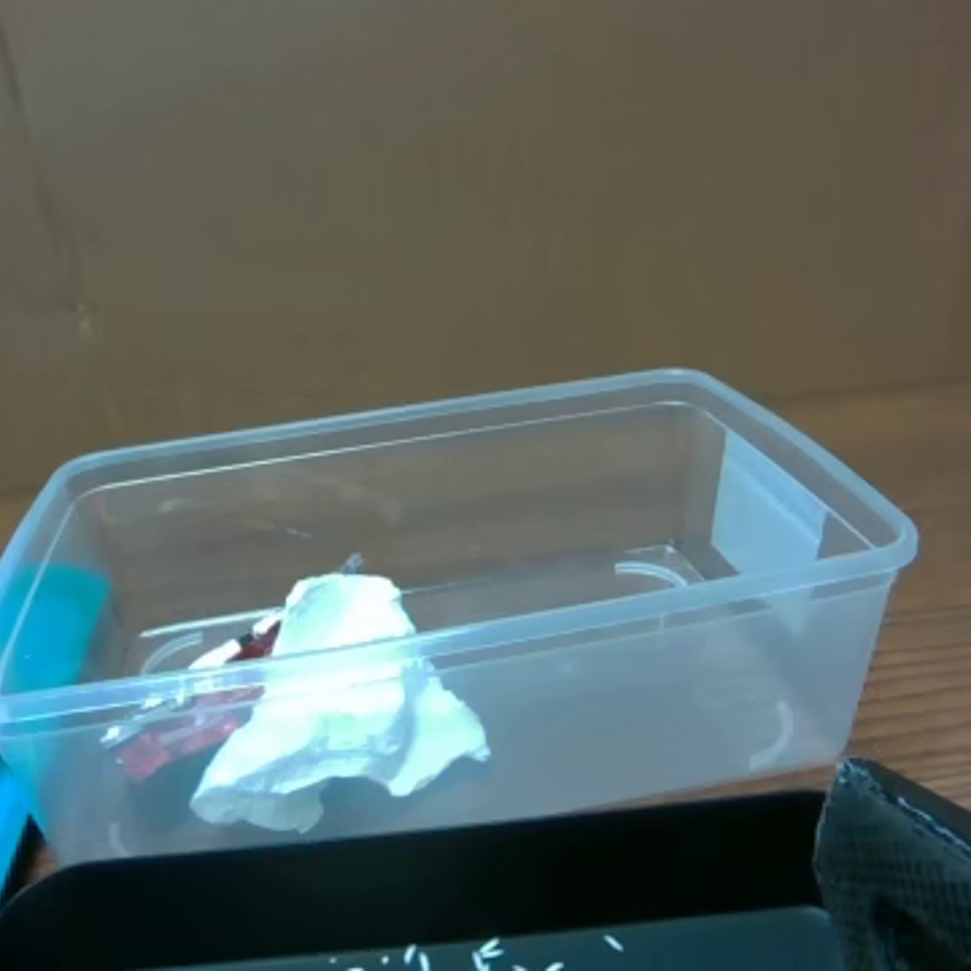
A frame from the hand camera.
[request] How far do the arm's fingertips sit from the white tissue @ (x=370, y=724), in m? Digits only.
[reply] 0.197
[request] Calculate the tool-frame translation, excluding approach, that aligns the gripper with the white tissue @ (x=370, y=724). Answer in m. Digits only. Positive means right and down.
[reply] (-0.010, 0.120)
